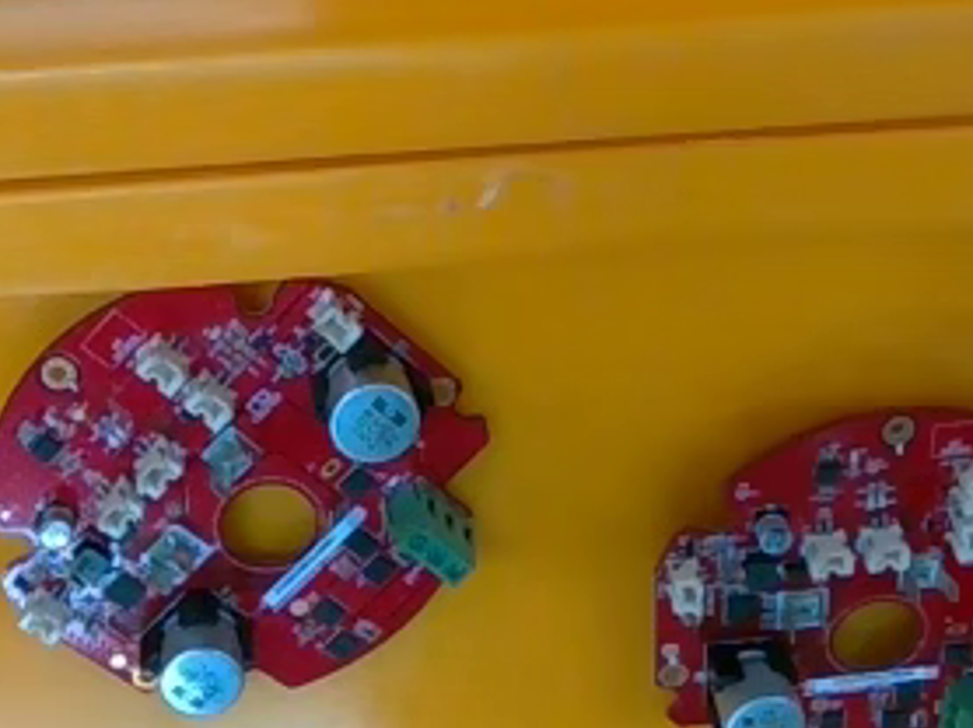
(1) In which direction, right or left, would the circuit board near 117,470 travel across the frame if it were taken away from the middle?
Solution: left
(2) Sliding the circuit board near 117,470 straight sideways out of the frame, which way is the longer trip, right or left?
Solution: right
